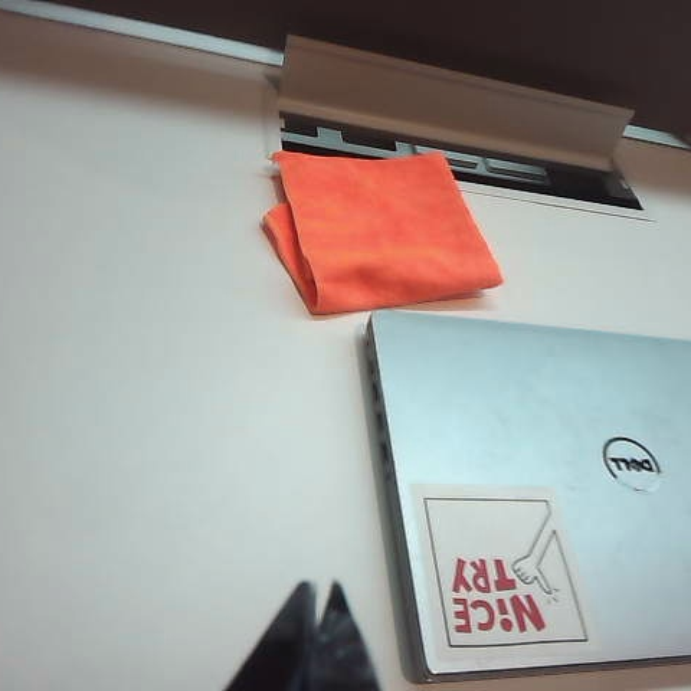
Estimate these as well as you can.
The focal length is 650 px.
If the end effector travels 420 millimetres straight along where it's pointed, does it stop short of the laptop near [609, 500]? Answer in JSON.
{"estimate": false}
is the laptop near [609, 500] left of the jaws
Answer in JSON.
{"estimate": false}
